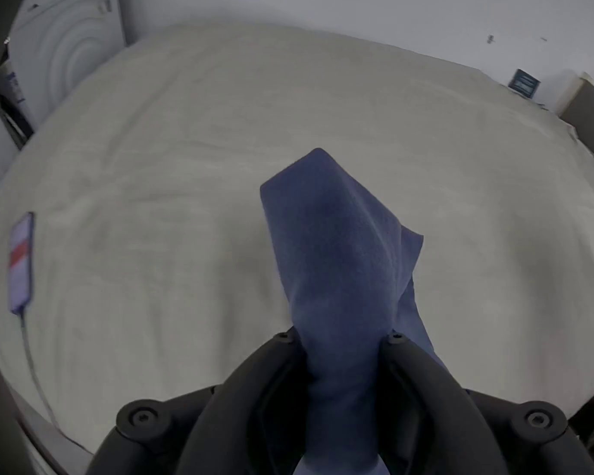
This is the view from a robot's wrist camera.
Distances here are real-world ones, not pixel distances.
<question>Measure point [196, 372] to point [221, 19], straight line.</question>
<answer>114.0 cm.</answer>
<question>Find the depth of point [180, 239].</question>
<answer>26.8 cm.</answer>
<question>How far is point [209, 125] beyond point [196, 372] as seen from the camera?</question>
<answer>14.6 cm.</answer>
<question>Measure point [496, 343] to point [180, 239], straight line.</question>
<answer>40.5 cm.</answer>
<question>Relative to point [496, 343], how far back does point [540, 144] sit?</question>
<answer>21.8 cm.</answer>
